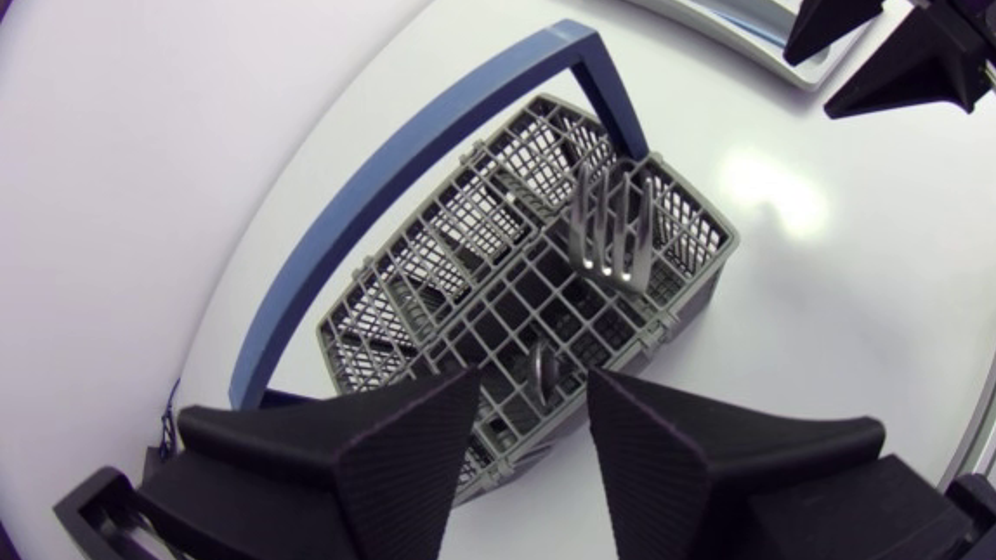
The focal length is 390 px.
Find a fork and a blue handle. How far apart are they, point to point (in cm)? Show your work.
Fork: at (608, 273), depth ≈ 17.0 cm
Blue handle: at (561, 47), depth ≈ 11.0 cm
Difference across the image ≈ 7.5 cm
Depth difference = 17.0 - 11.0 = 6.0 cm
Straight-line distance = √(difference across the image² + depth difference²) = √(7.5² + 6.0²) = 9.6 cm
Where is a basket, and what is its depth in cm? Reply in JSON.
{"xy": [472, 290], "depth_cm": 19.8}
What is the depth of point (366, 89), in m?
0.51
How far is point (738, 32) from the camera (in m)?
0.28
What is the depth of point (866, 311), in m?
0.22
